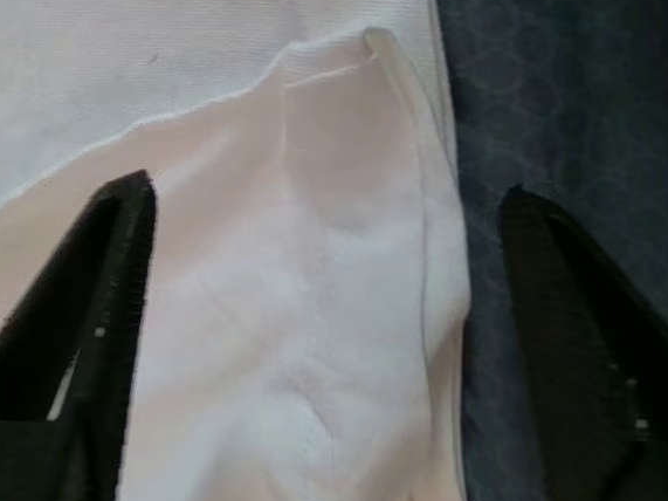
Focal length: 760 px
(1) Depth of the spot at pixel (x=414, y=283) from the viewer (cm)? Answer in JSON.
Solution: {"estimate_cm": 14.7}
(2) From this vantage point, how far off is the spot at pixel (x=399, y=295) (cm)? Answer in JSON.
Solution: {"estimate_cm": 14.8}
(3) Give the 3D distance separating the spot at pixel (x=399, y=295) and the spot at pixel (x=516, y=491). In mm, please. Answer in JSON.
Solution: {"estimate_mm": 45}
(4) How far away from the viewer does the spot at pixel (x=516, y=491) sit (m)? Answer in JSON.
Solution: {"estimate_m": 0.152}
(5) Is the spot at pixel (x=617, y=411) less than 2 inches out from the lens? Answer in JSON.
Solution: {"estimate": false}
